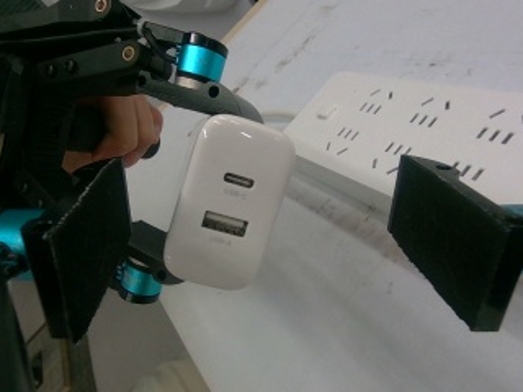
Q1. Hauling the white charger over to the power strip, which side of the white charger is the leading side, right or left?
A1. right

Q2. To swap the places of the power strip and the white charger, which way in the image must the power strip move, left or right?
A2. left

Q3. For which would a laser rangefinder at the camera measure a shorter light flight time: the power strip or the white charger?
A3. the white charger

Q4. Towing the white charger and the power strip away from the lens together, is the white charger the trailing one?
A4. yes

